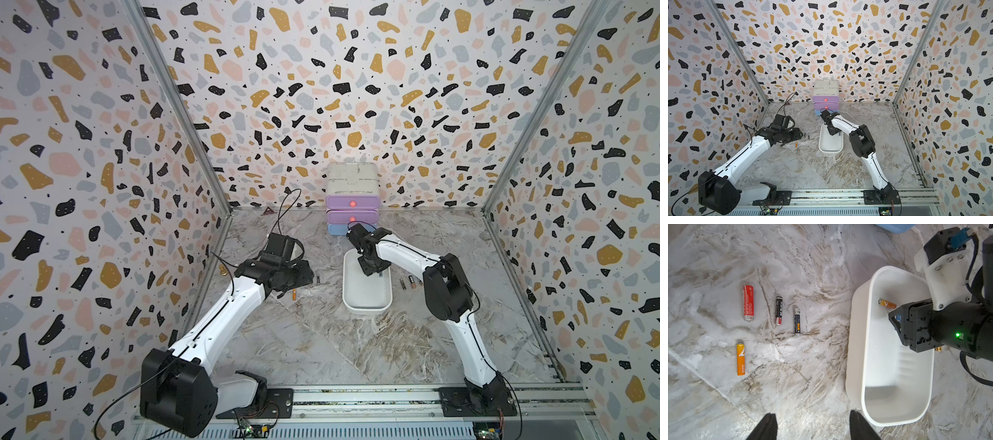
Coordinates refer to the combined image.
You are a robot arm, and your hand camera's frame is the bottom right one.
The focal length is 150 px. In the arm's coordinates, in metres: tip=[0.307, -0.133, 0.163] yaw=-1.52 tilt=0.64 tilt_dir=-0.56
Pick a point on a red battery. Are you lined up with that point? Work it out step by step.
Red battery: pixel (748, 303)
Where the gripper would land, going straight down: (776, 374)
Offset right in the picture ≈ -0.043 m
Offset up in the picture ≈ 0.102 m
Picture right, in the arm's axes = (cos(yaw), sin(yaw)) = (cos(-1.52), sin(-1.52)) = (0.051, -0.999)
Picture up, in the arm's axes = (-sin(yaw), cos(yaw)) = (0.999, 0.051)
Move = offset right × picture right + offset up × picture up = -0.043 × (0.051, -0.999) + 0.102 × (0.999, 0.051) = (0.100, 0.048) m
New position = tip + move = (0.307, -0.133) + (0.100, 0.048) = (0.407, -0.085) m
Length of the move = √(0.100² + 0.048²) = 0.111 m
Lined up (within 0.02 m)? 0.111 ≥ 0.02, so no
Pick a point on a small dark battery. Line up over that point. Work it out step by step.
Small dark battery: pixel (796, 321)
Where the gripper would land, going straight down: (776, 374)
Offset right in the picture ≈ 0.030 m
Offset up in the picture ≈ 0.082 m
Picture right, in the arm's axes = (cos(yaw), sin(yaw)) = (cos(-1.52), sin(-1.52)) = (0.051, -0.999)
Picture up, in the arm's axes = (-sin(yaw), cos(yaw)) = (0.999, 0.051)
Move = offset right × picture right + offset up × picture up = 0.030 × (0.051, -0.999) + 0.082 × (0.999, 0.051) = (0.083, -0.026) m
New position = tip + move = (0.307, -0.133) + (0.083, -0.026) = (0.390, -0.159) m
Length of the move = √(0.083² + (-0.026)²) = 0.087 m
Lined up to begin with (within 0.02 m)? 0.087 ≥ 0.02, so no
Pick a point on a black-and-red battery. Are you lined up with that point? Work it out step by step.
Black-and-red battery: pixel (778, 310)
Where the gripper would land, going straight down: (776, 374)
Offset right in the picture ≈ 0.000 m
Offset up in the picture ≈ 0.096 m
Picture right, in the arm's axes = (cos(yaw), sin(yaw)) = (cos(-1.52), sin(-1.52)) = (0.051, -0.999)
Picture up, in the arm's axes = (-sin(yaw), cos(yaw)) = (0.999, 0.051)
Move = offset right × picture right + offset up × picture up = 0.000 × (0.051, -0.999) + 0.096 × (0.999, 0.051) = (0.096, 0.005) m
New position = tip + move = (0.307, -0.133) + (0.096, 0.005) = (0.403, -0.128) m
Length of the move = √(0.096² + 0.005²) = 0.096 m
Lined up (within 0.02 m)? 0.096 ≥ 0.02, so no
